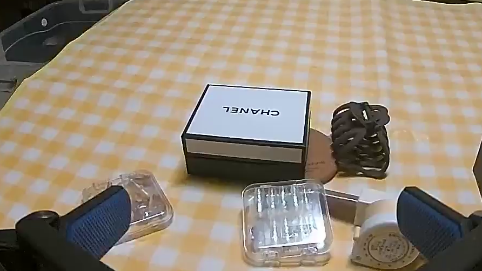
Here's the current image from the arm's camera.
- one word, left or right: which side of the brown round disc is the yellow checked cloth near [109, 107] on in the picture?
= left
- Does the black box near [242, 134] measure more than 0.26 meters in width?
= no
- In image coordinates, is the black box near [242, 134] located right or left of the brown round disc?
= left
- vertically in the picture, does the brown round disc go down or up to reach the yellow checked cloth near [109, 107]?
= up
